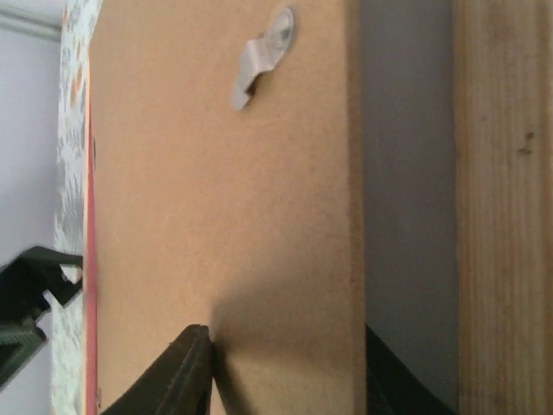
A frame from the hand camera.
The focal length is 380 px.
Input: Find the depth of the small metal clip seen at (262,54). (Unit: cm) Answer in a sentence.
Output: The range from the camera to the small metal clip seen at (262,54) is 8.3 cm.
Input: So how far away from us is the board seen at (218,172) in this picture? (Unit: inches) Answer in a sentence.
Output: Along the camera's viewing axis, the board seen at (218,172) is 4.1 in out.
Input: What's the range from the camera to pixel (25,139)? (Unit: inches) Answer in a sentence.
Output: Along the camera's viewing axis, pixel (25,139) is 23.4 in out.
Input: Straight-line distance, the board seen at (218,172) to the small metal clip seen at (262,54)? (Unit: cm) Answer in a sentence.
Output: distance from the board seen at (218,172) to the small metal clip seen at (262,54) is roughly 3.4 cm
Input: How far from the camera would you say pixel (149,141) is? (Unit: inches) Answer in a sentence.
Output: The z-distance from the camera to pixel (149,141) is 6.3 in.
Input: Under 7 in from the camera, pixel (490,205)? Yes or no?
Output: Yes
